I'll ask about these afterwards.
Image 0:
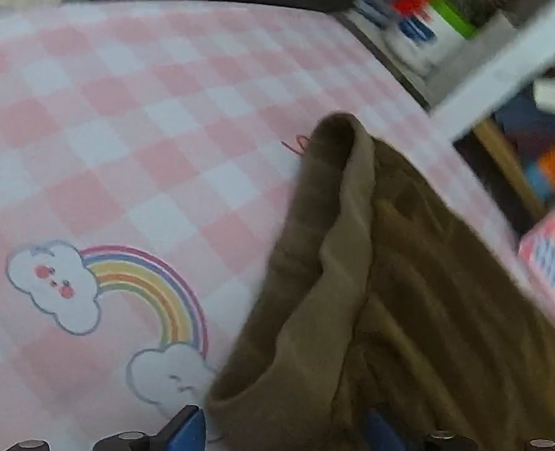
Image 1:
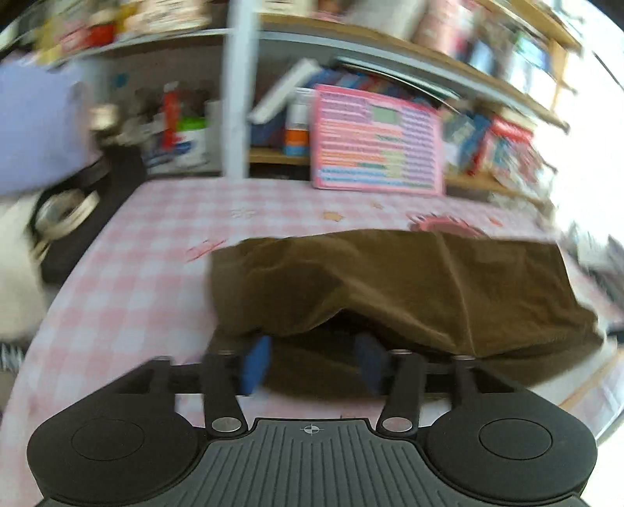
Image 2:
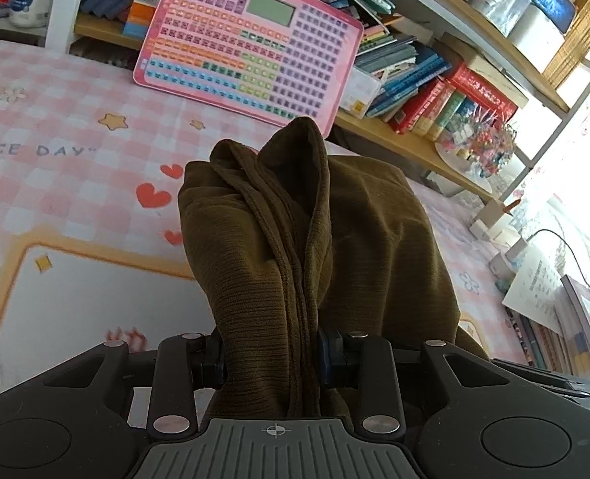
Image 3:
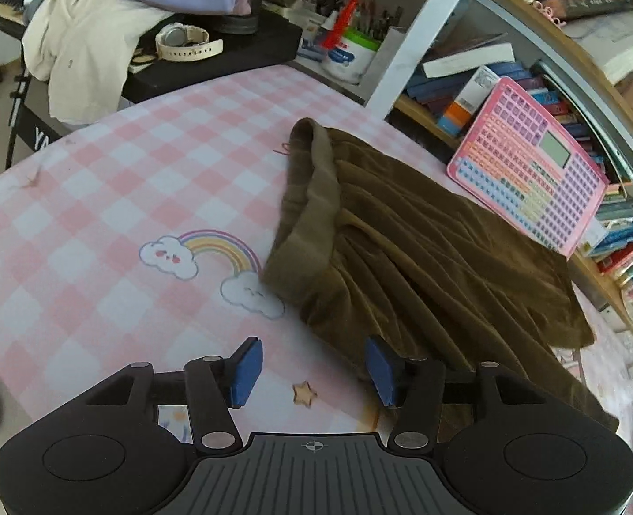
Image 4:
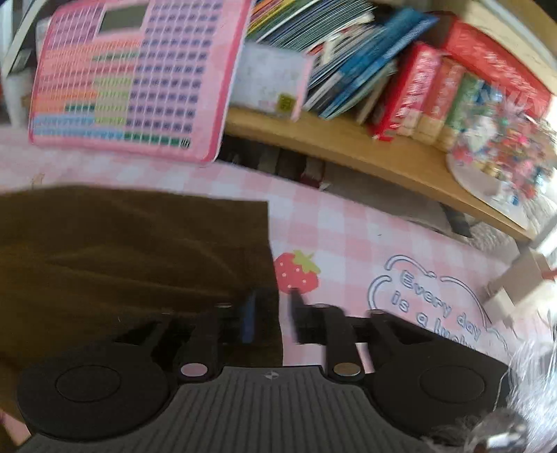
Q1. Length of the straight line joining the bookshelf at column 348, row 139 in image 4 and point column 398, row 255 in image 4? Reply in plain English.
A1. Straight-line distance, the bookshelf at column 348, row 139 in image 4 to point column 398, row 255 in image 4: 14.5 centimeters.

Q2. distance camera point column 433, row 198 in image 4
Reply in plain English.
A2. Point column 433, row 198 in image 4 lies at roughly 26.5 centimeters from the camera.

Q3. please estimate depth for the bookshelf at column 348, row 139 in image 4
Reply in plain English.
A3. The bookshelf at column 348, row 139 in image 4 lies at roughly 28.2 centimeters from the camera.

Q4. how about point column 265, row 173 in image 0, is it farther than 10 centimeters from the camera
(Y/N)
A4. Y

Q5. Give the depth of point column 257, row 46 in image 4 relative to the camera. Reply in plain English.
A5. Along the camera's viewing axis, point column 257, row 46 in image 4 is 23.0 centimeters out.

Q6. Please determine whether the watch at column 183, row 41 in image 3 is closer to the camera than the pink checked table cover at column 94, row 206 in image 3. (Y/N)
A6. N

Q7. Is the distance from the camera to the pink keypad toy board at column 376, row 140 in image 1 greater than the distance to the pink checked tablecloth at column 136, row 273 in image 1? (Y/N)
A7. Y

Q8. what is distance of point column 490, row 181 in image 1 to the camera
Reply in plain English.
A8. Looking through the camera, point column 490, row 181 in image 1 is about 71.0 centimeters away.

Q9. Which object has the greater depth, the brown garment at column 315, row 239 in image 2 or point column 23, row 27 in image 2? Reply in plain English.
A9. Looking at the brown garment at column 315, row 239 in image 2 and point column 23, row 27 in image 2, the one further back is point column 23, row 27 in image 2.

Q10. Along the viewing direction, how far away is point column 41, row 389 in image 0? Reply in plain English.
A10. The z-distance from the camera to point column 41, row 389 in image 0 is 13.1 centimeters.

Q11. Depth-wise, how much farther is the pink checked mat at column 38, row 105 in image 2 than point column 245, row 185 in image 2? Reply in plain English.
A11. The pink checked mat at column 38, row 105 in image 2 sits deeper in the scene than point column 245, row 185 in image 2, by 15.5 centimeters.

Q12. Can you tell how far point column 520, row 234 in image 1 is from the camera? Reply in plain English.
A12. From the lens, point column 520, row 234 in image 1 is about 53.7 centimeters away.

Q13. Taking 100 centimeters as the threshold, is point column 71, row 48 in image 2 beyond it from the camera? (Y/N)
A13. N

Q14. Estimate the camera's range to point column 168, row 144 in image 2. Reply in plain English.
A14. The image puts point column 168, row 144 in image 2 at a depth of 37.2 centimeters.

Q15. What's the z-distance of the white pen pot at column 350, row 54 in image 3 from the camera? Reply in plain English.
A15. The camera depth at the white pen pot at column 350, row 54 in image 3 is 53.3 centimeters.

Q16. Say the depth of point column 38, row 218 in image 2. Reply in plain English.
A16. Measured from the camera, point column 38, row 218 in image 2 is 22.9 centimeters away.

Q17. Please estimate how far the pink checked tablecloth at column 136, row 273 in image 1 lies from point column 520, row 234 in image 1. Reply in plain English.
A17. Measured point to point, the pink checked tablecloth at column 136, row 273 in image 1 and point column 520, row 234 in image 1 are 72.3 centimeters apart.

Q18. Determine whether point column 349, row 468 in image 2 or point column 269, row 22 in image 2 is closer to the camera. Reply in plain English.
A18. The nearer to the camera, of point column 349, row 468 in image 2 and point column 269, row 22 in image 2, is point column 349, row 468 in image 2.

